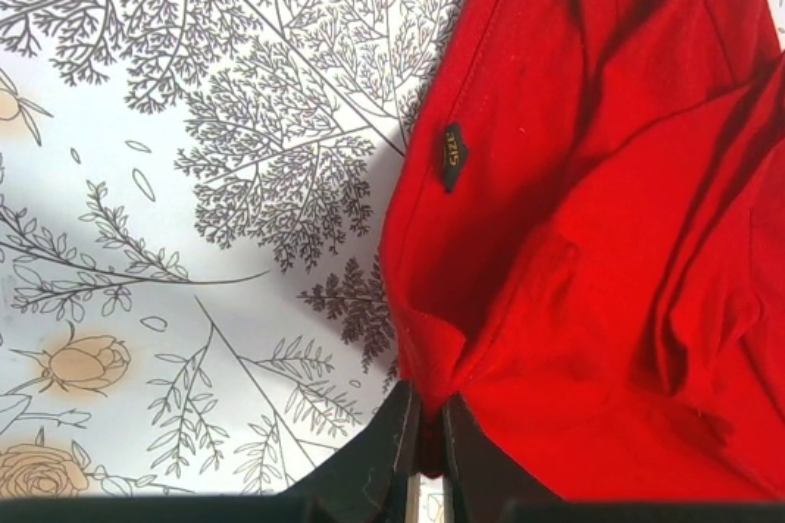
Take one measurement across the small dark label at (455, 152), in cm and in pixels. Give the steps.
True span ≈ 2.0 cm
Edges: (454, 187), (457, 124)
Apparent span = √((457 - 454)² + (187 - 124)²) = 63 px
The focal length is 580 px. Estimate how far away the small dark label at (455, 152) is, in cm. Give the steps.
Distance from the camera = focal length · true span / apparent span = 580 · 2.0 / 63 = 18.4 cm
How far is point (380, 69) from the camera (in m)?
0.172
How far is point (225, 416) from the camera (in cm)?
18.6
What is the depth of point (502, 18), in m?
0.182
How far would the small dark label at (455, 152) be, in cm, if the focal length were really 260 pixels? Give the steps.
Distance from the camera = focal length · true span / apparent span = 260 · 2.0 / 63 = 8.3 cm
